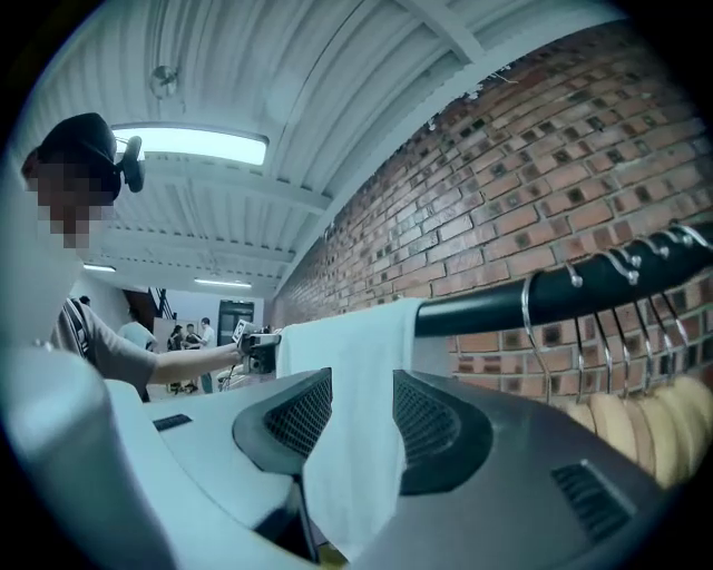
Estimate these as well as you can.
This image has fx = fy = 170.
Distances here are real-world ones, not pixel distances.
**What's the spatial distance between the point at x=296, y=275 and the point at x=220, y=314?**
391 cm

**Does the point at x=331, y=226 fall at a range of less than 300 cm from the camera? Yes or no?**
Yes

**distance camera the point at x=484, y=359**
38 cm

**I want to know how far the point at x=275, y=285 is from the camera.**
382 cm

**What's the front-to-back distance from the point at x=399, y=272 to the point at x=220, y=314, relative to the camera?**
342 cm

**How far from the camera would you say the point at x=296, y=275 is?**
223 cm

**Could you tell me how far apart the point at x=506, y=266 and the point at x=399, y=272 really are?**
40 cm

